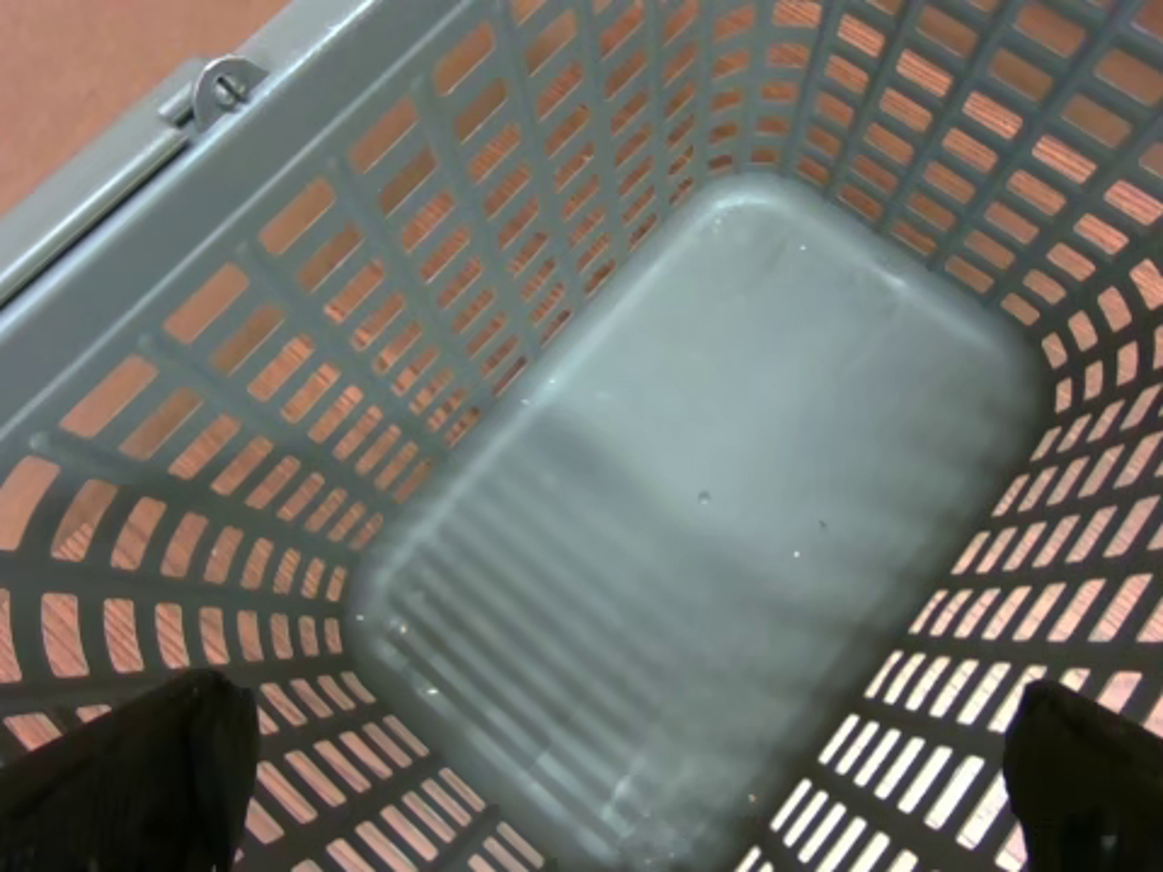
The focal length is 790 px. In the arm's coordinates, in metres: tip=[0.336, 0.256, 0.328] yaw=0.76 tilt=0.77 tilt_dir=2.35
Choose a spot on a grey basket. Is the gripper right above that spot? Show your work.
Grey basket: pixel (633, 584)
Going straight down, the gripper lands at: (621, 696)
Offset right in the picture ≈ 0.006 m
Offset up in the picture ≈ 0.050 m
Picture right, in the arm's axes = (cos(yaw), sin(yaw)) = (cos(0.76), sin(0.76)) = (0.725, 0.689)
Picture up, in the arm's axes = (-sin(yaw), cos(yaw)) = (-0.689, 0.725)
Move = offset right · picture right + offset up · picture up = 0.006 · (0.725, 0.689) + 0.050 · (-0.689, 0.725) = (-0.030, 0.040) m
Goal = tip + move = (0.336, 0.256) + (-0.030, 0.040) = (0.306, 0.296) m
Distance to move = √((-0.030)² + 0.040²) = 0.050 m
Lined up (within 0.02 m)? 0.050 ≥ 0.02, so no
